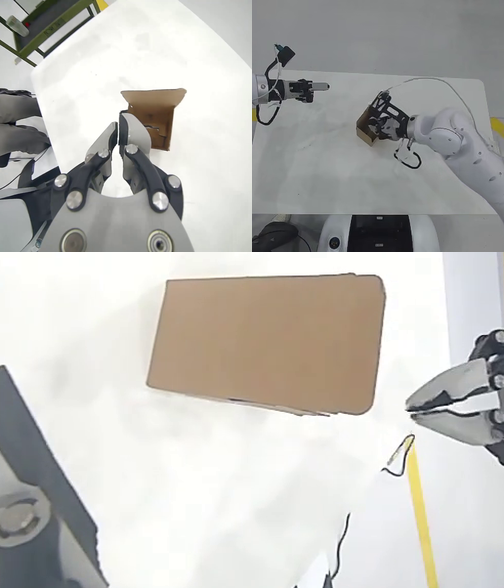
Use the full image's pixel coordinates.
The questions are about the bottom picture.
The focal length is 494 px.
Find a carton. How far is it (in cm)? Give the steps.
Pixel: (264, 342)
Opposite edges: (260, 406), (272, 276)
Apparent size = sqrt((272 - 260)**2 + (406 - 276)**2) = 131 px
Physical size ~ 8.0 cm
Depth = focal length * physical size / apparent size = 494 * 8.0 / 131 = 30.2 cm
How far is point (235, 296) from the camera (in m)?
0.317
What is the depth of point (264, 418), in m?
0.474
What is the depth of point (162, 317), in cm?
35.5
